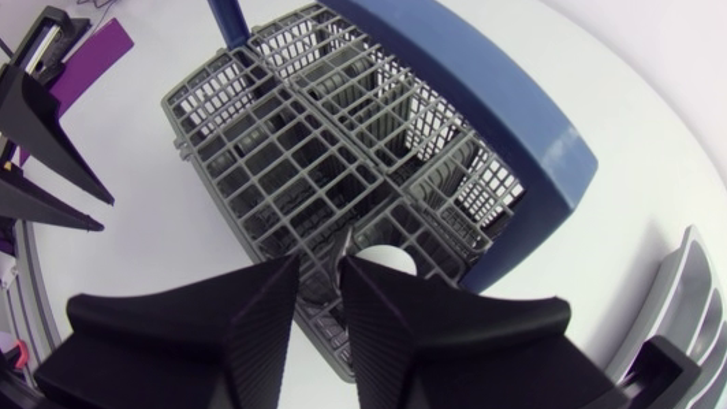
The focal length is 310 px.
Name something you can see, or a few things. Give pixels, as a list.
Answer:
- thin cutlery handle (343,245)

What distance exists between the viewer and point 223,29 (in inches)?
6.37

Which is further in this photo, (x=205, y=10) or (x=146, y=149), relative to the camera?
(x=205, y=10)

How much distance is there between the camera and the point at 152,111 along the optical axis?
1.079ft

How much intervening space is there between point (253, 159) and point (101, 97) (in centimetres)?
44.2

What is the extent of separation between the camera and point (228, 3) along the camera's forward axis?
5.72 inches

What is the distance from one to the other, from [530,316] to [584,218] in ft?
0.964

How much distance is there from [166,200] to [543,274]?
37.8 cm

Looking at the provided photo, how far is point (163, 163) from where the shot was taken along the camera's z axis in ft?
0.976

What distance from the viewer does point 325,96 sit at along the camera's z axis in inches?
6.62

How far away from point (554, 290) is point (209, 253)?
317 millimetres

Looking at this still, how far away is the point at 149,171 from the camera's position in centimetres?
29.4

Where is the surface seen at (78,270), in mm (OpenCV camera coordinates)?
(-335, 90, 250)

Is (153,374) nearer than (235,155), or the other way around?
(153,374)

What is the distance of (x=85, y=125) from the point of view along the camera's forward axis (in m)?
0.332

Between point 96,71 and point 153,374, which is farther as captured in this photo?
point 96,71

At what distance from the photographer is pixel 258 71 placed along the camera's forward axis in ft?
0.585

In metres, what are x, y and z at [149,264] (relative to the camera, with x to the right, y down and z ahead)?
(-0.211, 0.066, 0.255)
